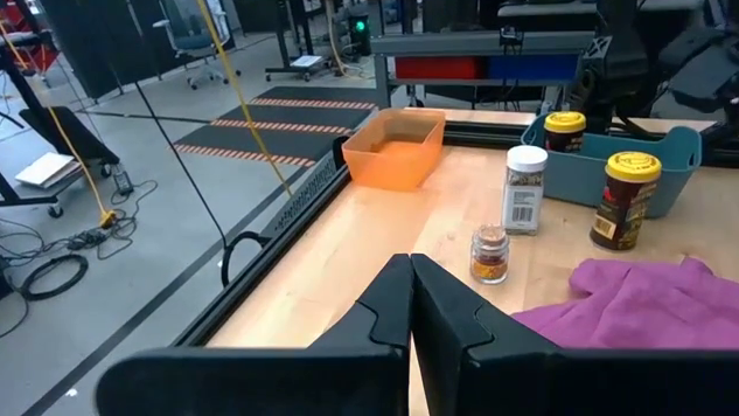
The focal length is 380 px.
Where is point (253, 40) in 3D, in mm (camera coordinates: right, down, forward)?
(-1842, -2670, 6025)

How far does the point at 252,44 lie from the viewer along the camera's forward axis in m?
5.816

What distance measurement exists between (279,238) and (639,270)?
415 millimetres

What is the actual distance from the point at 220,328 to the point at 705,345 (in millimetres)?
458

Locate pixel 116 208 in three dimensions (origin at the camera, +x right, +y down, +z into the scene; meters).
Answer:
(-1.623, 0.004, 2.413)

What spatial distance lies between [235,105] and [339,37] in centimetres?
173.0

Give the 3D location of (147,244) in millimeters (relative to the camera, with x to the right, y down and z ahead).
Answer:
(-1203, 200, 2044)

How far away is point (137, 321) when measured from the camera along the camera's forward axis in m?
1.590

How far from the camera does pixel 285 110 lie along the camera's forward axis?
11.641 ft

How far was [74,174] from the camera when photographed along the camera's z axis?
2.578 meters

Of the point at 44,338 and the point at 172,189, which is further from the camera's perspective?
the point at 172,189

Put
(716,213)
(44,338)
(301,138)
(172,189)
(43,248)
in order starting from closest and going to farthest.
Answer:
(716,213), (44,338), (43,248), (172,189), (301,138)

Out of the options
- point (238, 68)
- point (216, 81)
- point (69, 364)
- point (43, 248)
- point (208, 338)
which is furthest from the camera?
point (238, 68)

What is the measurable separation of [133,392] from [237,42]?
22.687ft

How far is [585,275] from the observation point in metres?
0.390

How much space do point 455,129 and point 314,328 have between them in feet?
1.634

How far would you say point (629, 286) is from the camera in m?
0.354

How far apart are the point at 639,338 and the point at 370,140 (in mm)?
494

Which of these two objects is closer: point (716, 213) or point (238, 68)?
point (716, 213)

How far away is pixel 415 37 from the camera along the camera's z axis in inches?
88.70

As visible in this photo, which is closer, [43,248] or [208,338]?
[208,338]

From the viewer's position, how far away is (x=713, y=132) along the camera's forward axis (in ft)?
1.798

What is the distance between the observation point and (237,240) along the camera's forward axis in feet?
4.827
